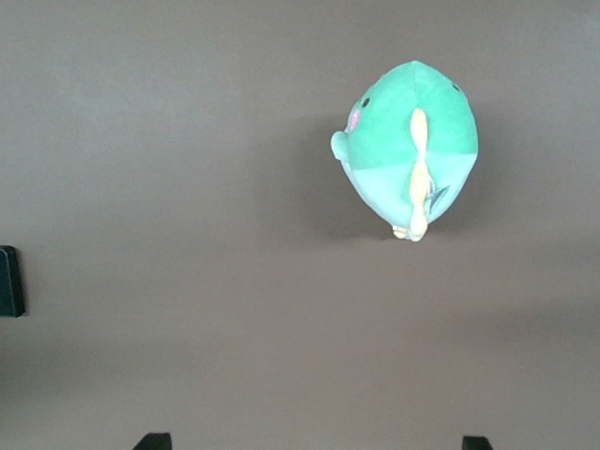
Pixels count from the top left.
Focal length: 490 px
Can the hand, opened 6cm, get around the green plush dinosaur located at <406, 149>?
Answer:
nope
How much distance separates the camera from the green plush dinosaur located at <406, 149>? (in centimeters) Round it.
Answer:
around 36cm
